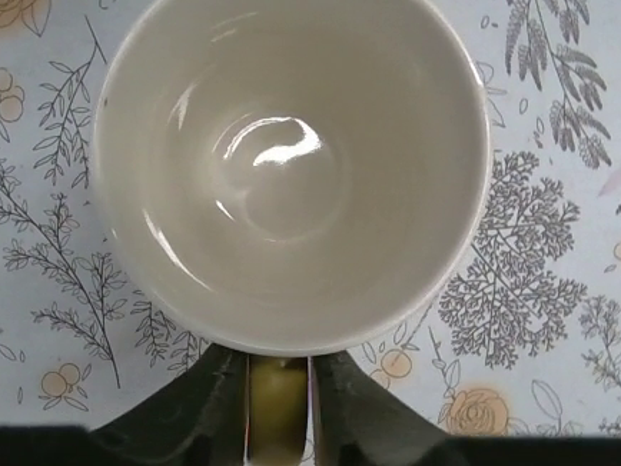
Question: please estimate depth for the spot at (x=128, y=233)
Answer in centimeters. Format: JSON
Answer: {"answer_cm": 11.3}

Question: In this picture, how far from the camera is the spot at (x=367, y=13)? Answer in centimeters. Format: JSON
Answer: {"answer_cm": 11.7}

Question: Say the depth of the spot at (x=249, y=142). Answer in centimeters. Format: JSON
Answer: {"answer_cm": 14.3}

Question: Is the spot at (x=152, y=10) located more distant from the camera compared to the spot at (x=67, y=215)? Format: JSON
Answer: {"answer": false}

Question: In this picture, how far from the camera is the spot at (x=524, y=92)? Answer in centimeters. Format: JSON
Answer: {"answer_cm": 22.0}

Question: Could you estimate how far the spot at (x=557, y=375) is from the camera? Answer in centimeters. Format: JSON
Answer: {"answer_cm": 23.1}

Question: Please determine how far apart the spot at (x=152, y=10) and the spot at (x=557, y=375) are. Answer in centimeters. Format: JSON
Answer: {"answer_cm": 20.7}

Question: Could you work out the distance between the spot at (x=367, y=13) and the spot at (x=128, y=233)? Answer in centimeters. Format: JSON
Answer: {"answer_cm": 6.6}

